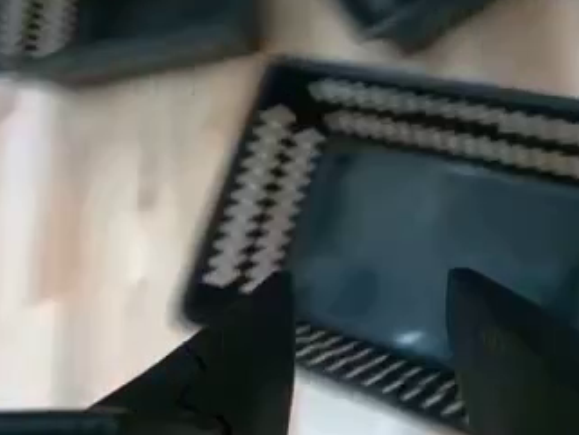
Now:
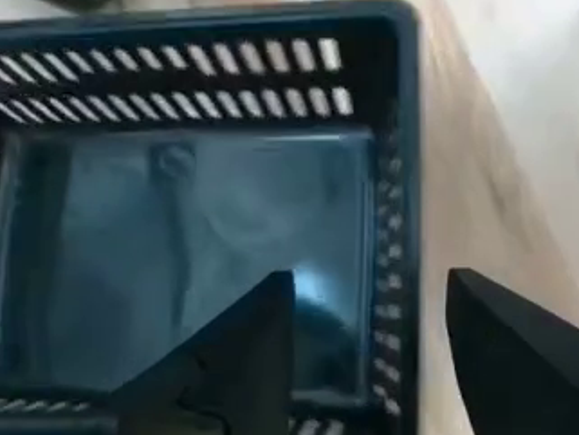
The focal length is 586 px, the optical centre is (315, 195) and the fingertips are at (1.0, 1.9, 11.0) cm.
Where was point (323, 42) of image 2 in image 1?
out of view
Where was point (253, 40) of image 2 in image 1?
[560, 118]
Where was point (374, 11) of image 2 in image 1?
out of view
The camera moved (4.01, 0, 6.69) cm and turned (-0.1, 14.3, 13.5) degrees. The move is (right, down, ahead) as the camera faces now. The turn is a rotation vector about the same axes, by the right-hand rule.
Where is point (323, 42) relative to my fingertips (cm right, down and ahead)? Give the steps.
In image 1: out of view, so can't triangulate
Depth by eye ≈ 14.7 cm
Right of the camera = (x - centre x) × depth / focal length = (323 - 315) × 14.7 / 586 = 0.2 cm
Down from the camera = (y - centre y) × depth / focal length = (42 - 195) × 14.7 / 586 = -3.8 cm
Offset = (right, down, depth) - fingertips = (0.2, -3.8, 14.7) - (1.0, 1.9, 11.0) = (-0.8, -5.7, 3.7) cm
Between the fingers? no
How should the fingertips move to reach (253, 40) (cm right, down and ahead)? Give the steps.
In image 1: (560, 118)
Lens distortion: small
Corrected for the turn = (560, 118) rotated by (0.1, -14.3, -13.5) degrees = (380, 87)
Disparity in x = 380 - 253 = 127 px
Pixels from centre = 380 - 315 = 65 px
Depth = (focal length × move right - pixels from centre × move ahead) / disparity = (586 × 4.01 - 65 × 6.69) / 127 = (2349.86 - 434.85) / 127 = 1915.01 / 127 = 15.1 cm
Right of the camera = (x - centre x) × depth / focal length = (253 - 315) × 15.1 / 586 = -1.6 cm
Down from the camera = (y - centre y) × depth / focal length = (40 - 195) × 15.1 / 586 = -4.0 cm
Offset = (right, down, depth) - fingertips = (-1.6, -4.0, 15.1) - (1.0, 1.9, 11.0) = (-2.6, -5.9, 4.1) cm
Between the fingers? no
